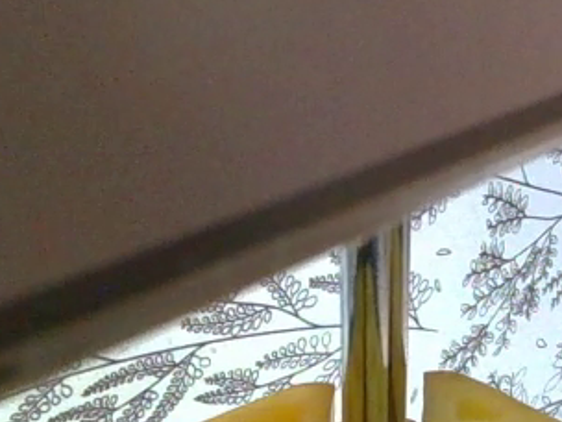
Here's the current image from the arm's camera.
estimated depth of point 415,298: 164 mm
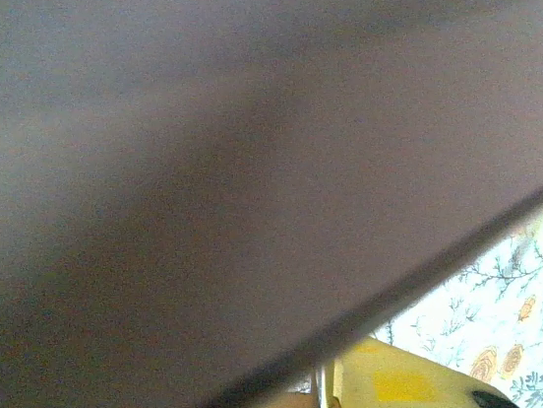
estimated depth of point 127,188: 94 mm
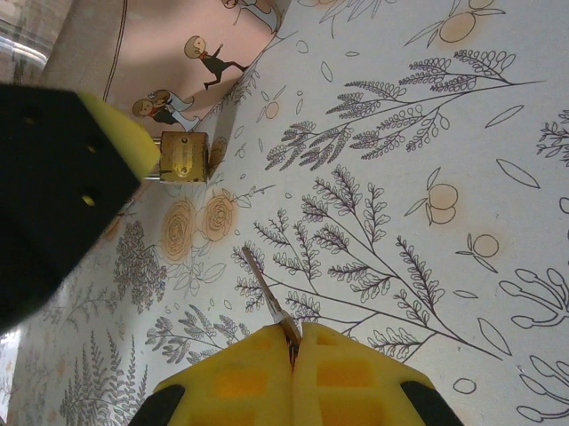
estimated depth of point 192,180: 198 mm
